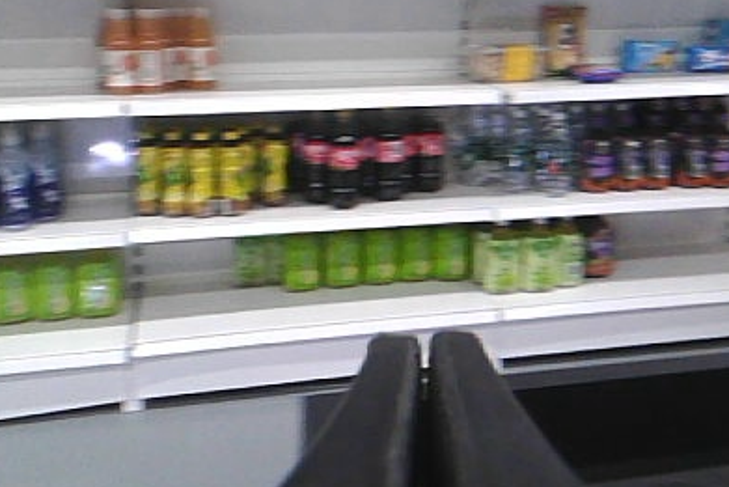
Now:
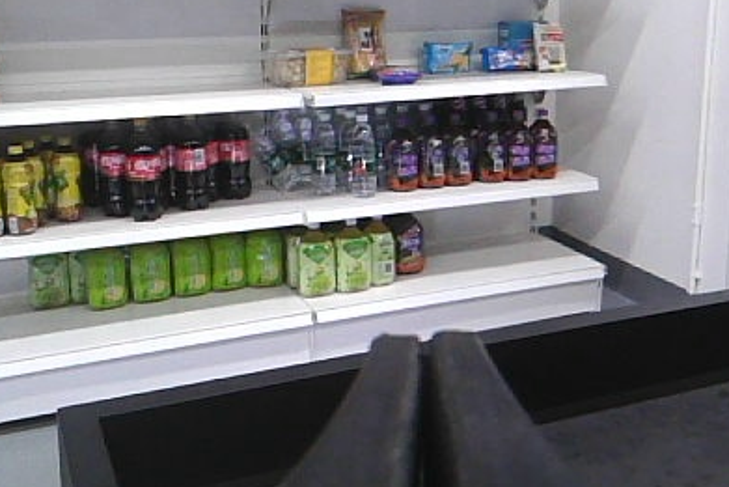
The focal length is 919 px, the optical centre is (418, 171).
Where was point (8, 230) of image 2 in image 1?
[220, 211]
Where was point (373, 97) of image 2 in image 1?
[570, 96]
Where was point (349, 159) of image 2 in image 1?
[542, 157]
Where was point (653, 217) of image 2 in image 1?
out of view
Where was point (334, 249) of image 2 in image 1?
[522, 247]
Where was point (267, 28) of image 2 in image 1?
[468, 24]
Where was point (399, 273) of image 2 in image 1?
[587, 276]
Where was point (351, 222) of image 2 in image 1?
[540, 222]
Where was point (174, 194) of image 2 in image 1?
[369, 185]
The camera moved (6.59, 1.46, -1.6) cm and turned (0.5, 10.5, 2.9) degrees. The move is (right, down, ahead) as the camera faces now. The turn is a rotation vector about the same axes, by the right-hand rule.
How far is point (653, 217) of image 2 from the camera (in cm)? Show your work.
Same point in image 1: out of view, so can't triangulate
Depth by eye ≈ 266.0 cm
